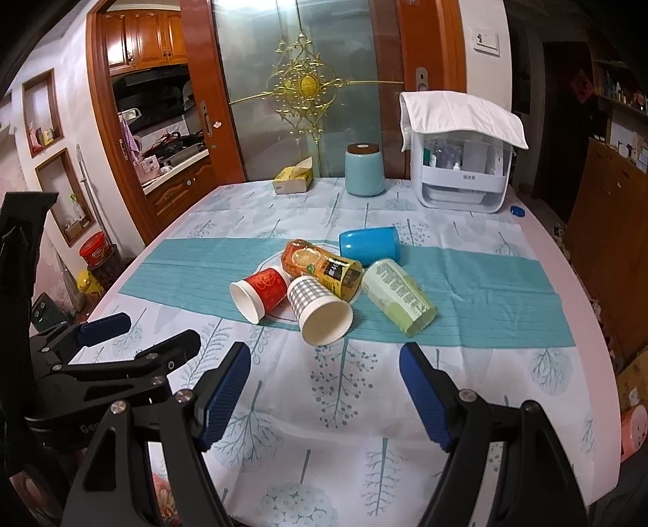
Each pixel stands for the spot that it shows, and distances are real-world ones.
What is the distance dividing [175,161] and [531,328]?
79.14 inches

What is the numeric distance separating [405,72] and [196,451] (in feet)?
2.767

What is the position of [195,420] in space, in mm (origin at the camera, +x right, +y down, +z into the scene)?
(-44, 48, 66)

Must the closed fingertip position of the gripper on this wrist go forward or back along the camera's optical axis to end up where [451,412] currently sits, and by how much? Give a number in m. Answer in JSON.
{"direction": "back", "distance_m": 0.062}

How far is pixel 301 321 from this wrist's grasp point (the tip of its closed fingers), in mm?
169

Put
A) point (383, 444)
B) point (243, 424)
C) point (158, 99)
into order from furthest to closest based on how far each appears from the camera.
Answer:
1. point (158, 99)
2. point (243, 424)
3. point (383, 444)

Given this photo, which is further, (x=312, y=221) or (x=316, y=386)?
(x=312, y=221)

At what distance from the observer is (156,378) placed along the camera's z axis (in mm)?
84

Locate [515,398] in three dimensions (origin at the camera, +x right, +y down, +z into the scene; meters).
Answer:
(0.246, 0.153, 0.222)

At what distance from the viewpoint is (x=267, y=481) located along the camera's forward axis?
0.652 feet

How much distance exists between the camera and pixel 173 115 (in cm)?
163.1

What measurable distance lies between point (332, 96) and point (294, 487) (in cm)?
89.9

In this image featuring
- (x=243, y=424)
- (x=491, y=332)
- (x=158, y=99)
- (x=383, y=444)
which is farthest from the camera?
(x=158, y=99)

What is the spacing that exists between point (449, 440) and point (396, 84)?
83.7cm

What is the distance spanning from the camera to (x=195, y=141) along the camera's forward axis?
5.428 ft

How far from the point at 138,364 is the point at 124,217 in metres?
1.651

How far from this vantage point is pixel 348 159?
1.957 ft

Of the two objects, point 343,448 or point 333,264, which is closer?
point 343,448

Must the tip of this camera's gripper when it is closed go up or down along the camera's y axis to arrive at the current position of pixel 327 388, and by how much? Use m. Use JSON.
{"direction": "down", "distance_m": 0.097}

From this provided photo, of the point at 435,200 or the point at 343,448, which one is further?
the point at 435,200

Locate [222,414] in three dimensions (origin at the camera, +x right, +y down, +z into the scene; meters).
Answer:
(-0.038, 0.051, 0.078)

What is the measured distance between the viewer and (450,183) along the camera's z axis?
0.496 m

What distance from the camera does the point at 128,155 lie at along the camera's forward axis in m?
0.911

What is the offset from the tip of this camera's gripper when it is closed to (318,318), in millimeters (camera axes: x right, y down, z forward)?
(-8, 11, 173)

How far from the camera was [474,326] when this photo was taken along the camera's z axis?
316 millimetres

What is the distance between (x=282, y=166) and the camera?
2.744 feet

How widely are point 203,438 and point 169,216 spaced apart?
172.2 cm
